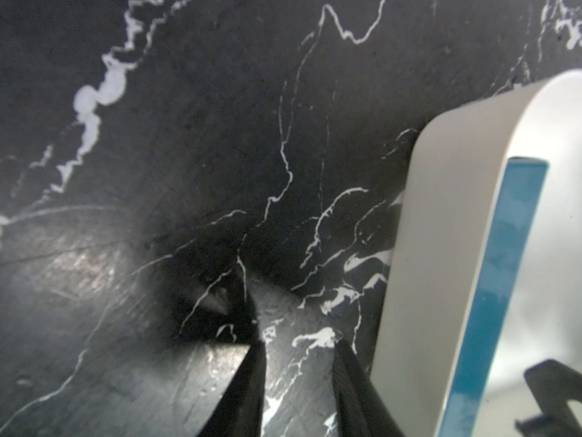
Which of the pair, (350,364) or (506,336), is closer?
(350,364)

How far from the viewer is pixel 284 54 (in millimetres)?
81

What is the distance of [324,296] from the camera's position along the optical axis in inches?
4.30

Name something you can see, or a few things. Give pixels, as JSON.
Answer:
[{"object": "tray wall", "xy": [437, 245]}]

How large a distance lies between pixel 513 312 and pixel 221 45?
215 millimetres

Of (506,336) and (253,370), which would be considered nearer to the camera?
(253,370)

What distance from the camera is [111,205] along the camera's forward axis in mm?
77

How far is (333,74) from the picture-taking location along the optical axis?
0.088 metres

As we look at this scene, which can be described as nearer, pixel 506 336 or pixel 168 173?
pixel 168 173

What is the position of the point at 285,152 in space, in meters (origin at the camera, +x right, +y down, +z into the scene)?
(-0.002, -0.022, 0.089)

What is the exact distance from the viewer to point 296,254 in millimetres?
100

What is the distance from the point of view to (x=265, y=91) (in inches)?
3.24

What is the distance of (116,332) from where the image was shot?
0.282 feet

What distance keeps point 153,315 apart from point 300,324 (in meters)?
0.056

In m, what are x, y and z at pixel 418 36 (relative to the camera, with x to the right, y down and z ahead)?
(0.050, -0.067, 0.094)

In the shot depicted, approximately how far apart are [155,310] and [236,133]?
0.062 metres

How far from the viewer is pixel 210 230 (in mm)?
87
